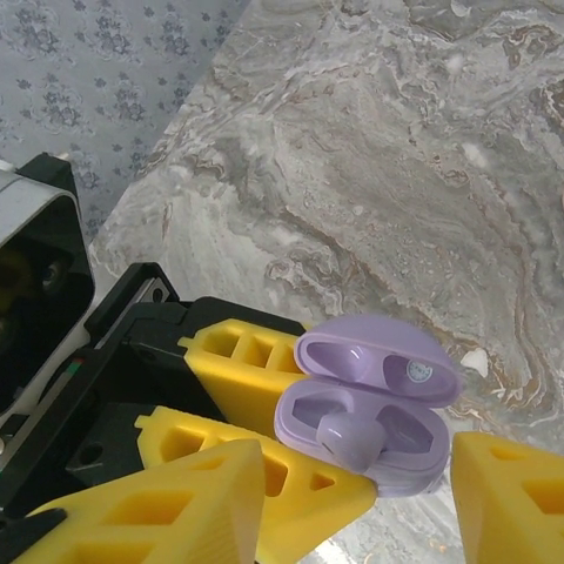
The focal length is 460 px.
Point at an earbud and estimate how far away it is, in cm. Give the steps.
Pixel: (351, 437)
Edges: (317, 430), (381, 451)
Span in pixels = sqrt((381 - 317)^2 + (451 - 430)^2) = 67 px
Real span: about 1.7 cm
Distance from the camera = focal length * real span / span in pixels = 460 * 1.7 / 67 = 11.7 cm
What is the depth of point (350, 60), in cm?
50.8
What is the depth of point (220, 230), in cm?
50.5
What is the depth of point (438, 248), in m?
0.380
